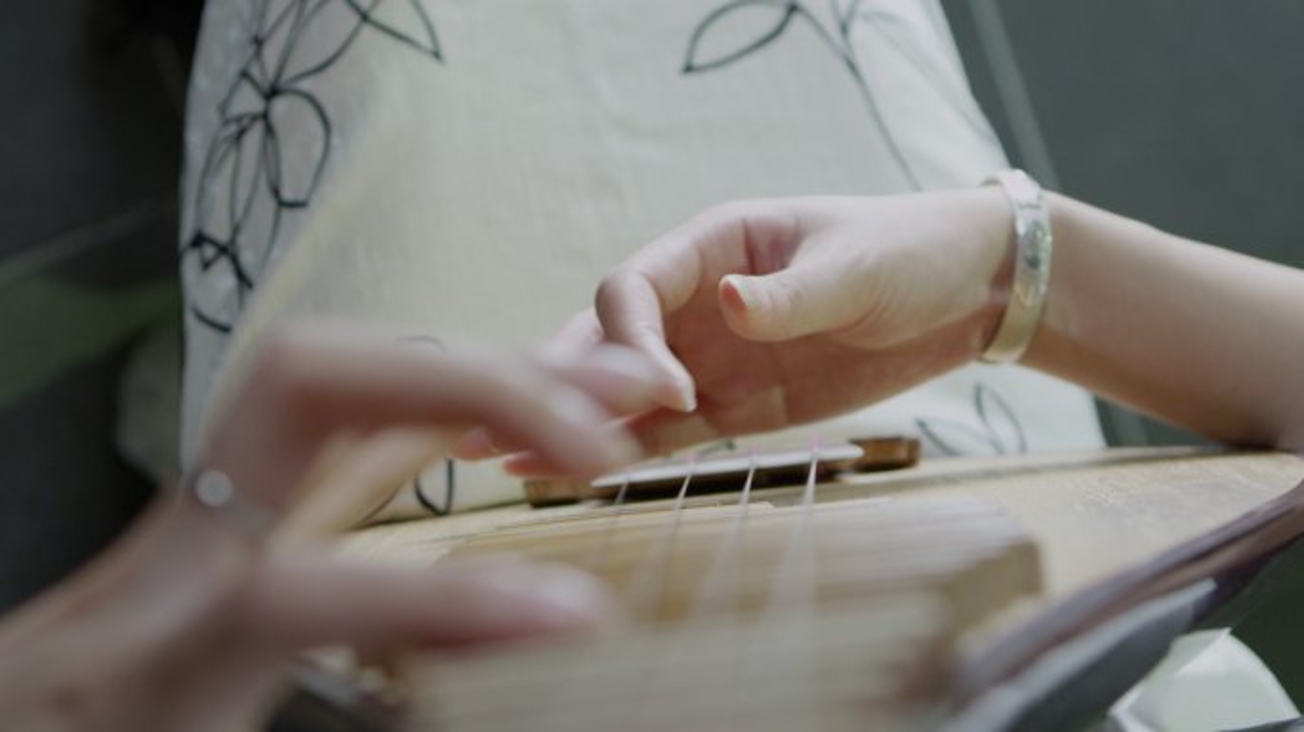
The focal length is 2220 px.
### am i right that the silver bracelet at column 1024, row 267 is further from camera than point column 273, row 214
nope

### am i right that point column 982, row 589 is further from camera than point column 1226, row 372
nope

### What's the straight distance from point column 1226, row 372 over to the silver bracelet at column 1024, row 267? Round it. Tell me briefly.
7 centimeters or so.

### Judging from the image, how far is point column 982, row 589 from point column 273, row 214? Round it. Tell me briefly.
Best guess: 47 centimeters.

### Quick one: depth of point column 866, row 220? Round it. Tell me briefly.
It's roughly 66 centimeters from the lens.

